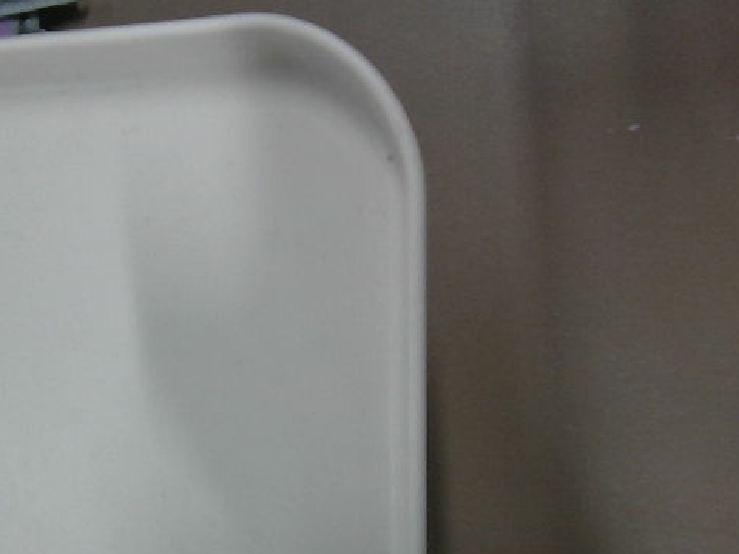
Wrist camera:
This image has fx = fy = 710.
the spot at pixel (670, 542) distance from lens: 282 millimeters.
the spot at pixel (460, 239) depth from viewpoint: 289 millimeters.
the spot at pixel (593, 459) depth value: 285 millimeters.
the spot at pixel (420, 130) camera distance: 288 millimeters.
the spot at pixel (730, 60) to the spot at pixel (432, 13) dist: 112 millimeters.
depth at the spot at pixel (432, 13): 284 millimeters.
